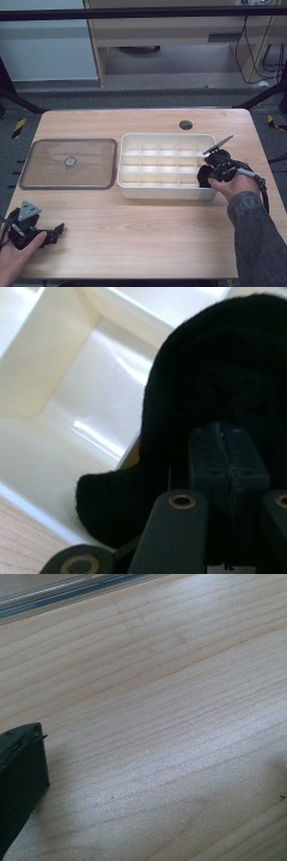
camera depth of point (20, 502) ... 8cm
depth of point (89, 383) ... 16cm
distance camera to point (119, 376) ... 16cm
sensor-to-point (128, 289) distance ... 16cm
